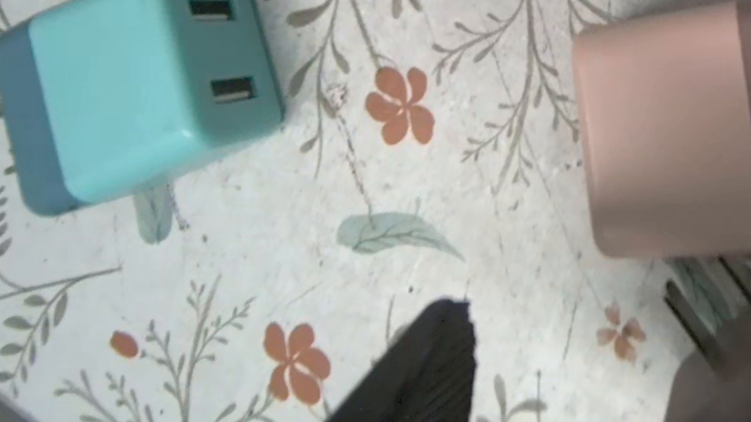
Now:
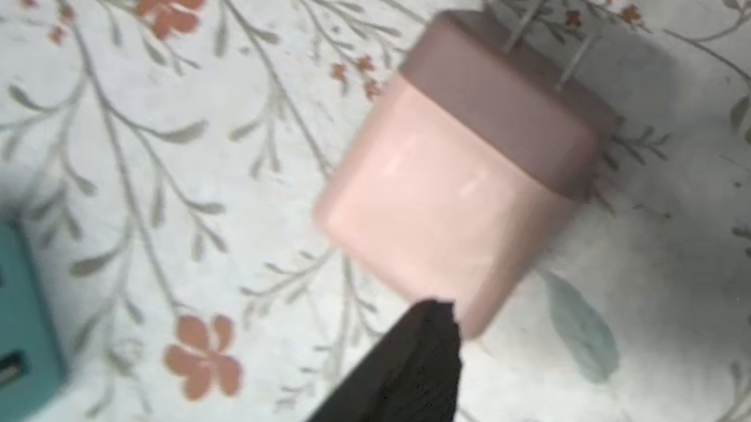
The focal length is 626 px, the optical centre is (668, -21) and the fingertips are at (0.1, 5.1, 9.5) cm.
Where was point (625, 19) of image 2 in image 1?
out of view
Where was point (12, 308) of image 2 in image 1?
[244, 40]
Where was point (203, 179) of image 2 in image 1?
out of view
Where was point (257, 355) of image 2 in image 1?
[447, 108]
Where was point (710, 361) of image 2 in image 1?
out of view
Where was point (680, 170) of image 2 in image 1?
out of view
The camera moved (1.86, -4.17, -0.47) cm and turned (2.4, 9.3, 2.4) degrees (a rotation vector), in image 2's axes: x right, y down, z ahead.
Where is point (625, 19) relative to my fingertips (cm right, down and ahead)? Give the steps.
Match in image 1: out of view, so can't triangulate
Estimated depth ≈ 14.3 cm
Right of the camera = (x − centre x) × depth ÷ focal length = (625 − 668) × 14.3 ÷ 626 = -1.0 cm
Down from the camera = (y − centre y) × depth ÷ focal length = (19 − (-21)) × 14.3 ÷ 626 = 0.9 cm
Offset = (right, down, depth) − fingertips = (-1.0, 0.9, 14.3) − (0.1, 5.1, 9.5) = (-1.1, -4.2, 4.8) cm
Between the fingers? no
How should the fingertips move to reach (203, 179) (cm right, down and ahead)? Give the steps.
Match in image 1: out of view, so can't triangulate
Estimated depth ≈ 14.2 cm
Right of the camera ≈ -10.6 cm
Down from the camera ≈ 4.3 cm
Offset = (right, down, depth) − fingertips = (-10.6, 4.3, 14.2) − (0.1, 5.1, 9.5) = (-10.7, -0.8, 4.7) cm
Between the fingers? no
